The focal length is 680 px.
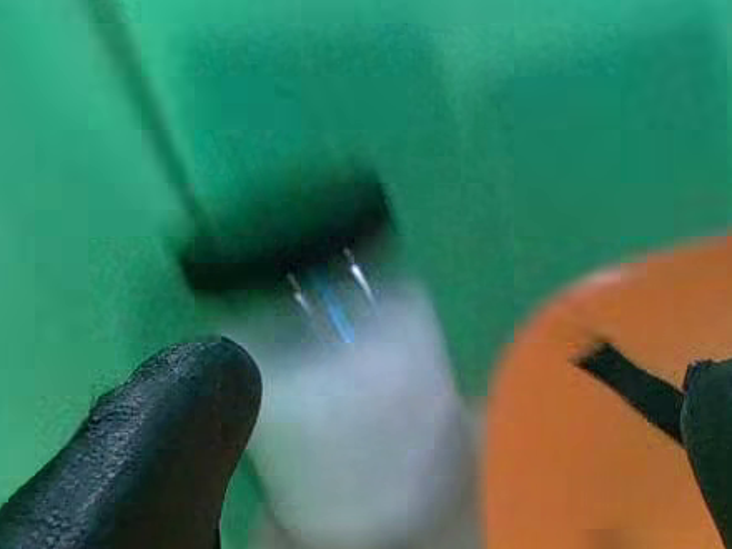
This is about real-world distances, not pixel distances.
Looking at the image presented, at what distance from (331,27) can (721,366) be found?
323mm

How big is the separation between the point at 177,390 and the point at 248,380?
0.82 inches

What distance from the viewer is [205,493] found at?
0.084 meters

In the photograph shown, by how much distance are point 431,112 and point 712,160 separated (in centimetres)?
16.0

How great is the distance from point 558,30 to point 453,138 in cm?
7.8

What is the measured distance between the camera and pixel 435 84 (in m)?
0.372

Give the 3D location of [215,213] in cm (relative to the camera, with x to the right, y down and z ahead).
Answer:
(-8.7, -3.5, 40.5)

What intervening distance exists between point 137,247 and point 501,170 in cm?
19.8

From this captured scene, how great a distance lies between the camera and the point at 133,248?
332mm

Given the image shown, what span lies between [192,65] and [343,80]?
0.084 metres

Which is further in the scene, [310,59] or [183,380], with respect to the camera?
[310,59]

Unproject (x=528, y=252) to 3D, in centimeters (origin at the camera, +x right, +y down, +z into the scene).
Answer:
(9.6, -1.3, 39.6)

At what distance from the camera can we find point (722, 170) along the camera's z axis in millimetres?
372

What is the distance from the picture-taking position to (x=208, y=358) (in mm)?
90

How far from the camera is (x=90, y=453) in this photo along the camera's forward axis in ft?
0.225

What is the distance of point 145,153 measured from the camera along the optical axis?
36.5 centimetres

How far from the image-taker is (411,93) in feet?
1.232

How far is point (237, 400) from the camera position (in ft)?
0.313

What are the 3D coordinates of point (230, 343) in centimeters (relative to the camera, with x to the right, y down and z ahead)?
(-1.9, 1.0, 9.7)

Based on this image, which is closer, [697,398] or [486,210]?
[697,398]
